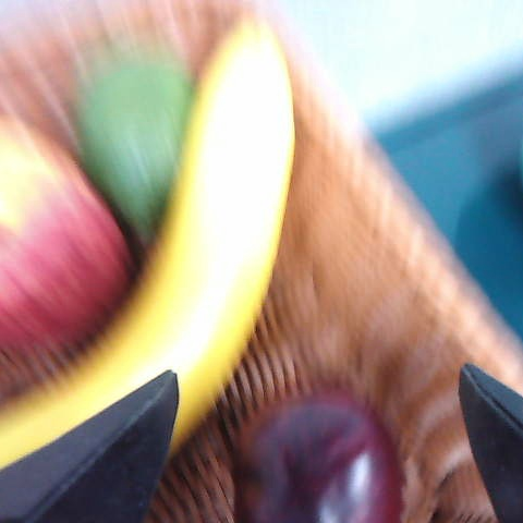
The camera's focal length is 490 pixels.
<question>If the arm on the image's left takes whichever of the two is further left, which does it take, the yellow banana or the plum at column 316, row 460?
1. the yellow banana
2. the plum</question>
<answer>1.</answer>
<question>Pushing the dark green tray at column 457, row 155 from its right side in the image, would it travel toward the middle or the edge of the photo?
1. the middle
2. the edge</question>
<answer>1.</answer>
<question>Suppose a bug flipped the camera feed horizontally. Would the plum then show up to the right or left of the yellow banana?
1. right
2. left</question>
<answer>2.</answer>
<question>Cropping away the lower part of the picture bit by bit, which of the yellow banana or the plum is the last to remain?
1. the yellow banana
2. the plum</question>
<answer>1.</answer>
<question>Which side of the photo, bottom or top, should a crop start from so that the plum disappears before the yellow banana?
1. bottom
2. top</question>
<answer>1.</answer>
